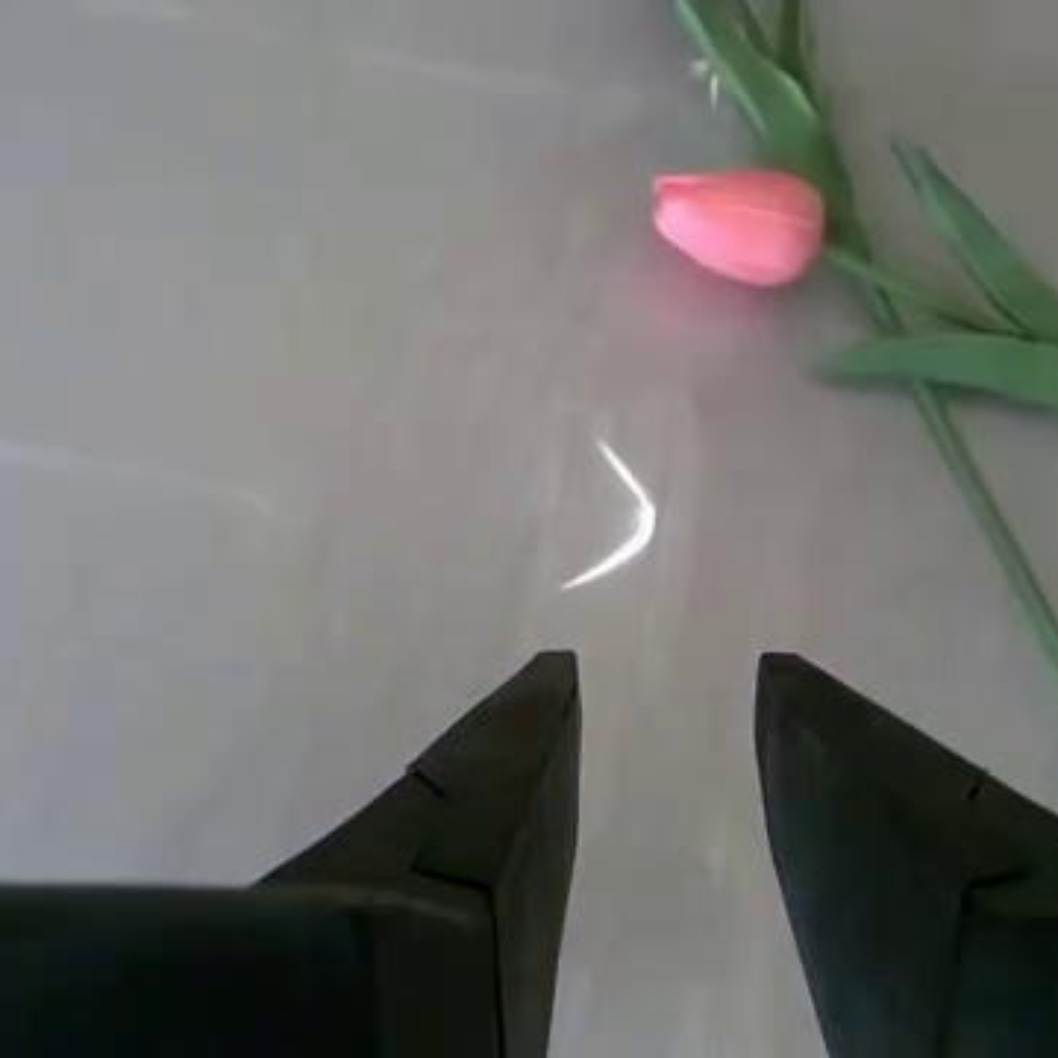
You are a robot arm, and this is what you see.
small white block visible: No.
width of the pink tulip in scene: 2.9 centimetres.
